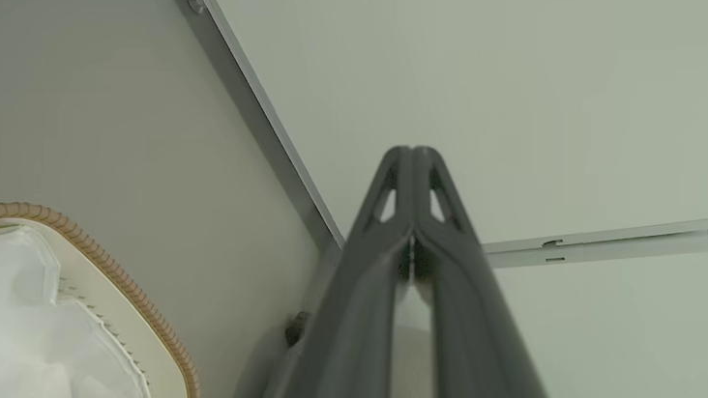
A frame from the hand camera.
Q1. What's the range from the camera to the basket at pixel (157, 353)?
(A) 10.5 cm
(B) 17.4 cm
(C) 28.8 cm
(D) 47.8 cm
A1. D

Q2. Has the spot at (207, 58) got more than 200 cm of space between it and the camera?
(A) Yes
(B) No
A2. B

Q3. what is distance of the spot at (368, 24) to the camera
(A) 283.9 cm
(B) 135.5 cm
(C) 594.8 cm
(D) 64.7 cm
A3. D

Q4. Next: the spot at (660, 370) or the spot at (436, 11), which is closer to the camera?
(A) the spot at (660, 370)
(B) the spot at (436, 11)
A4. B

